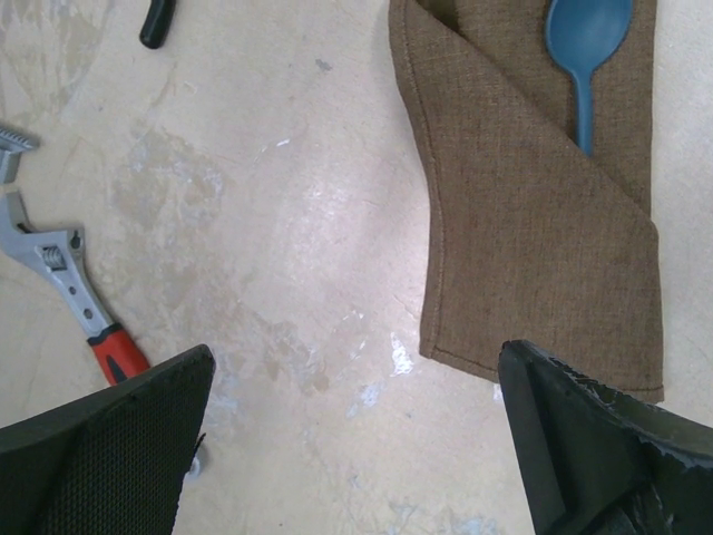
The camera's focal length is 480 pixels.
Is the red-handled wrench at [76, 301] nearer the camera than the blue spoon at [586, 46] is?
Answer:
No.
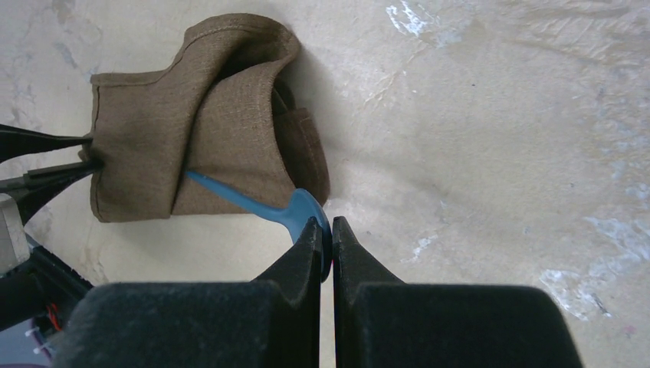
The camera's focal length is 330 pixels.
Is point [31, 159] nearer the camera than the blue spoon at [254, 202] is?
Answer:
No.
